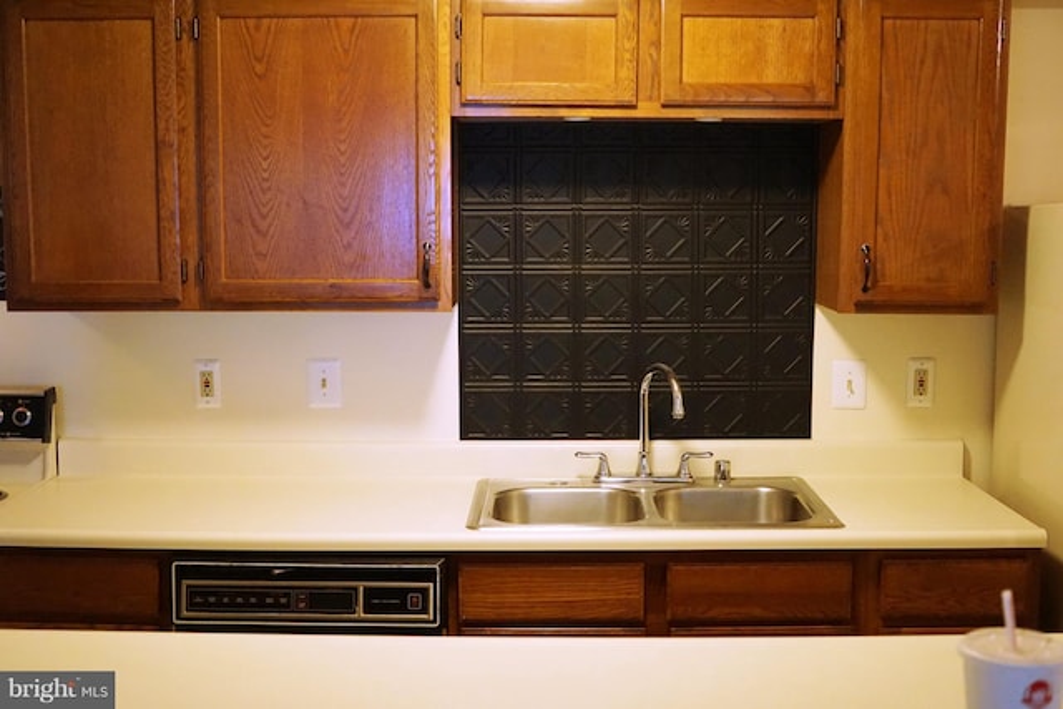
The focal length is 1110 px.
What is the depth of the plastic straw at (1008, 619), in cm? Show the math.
Endpoints: (1007, 588), (1013, 649)
Physical span ≈ 6.1 cm
Span in pixels = sqrt((1013 - 1007)^2 + (649 - 588)^2) = 61 px
Depth = focal length * physical span / span in pixels = 1110 * 6.1 / 61 = 111.0 cm
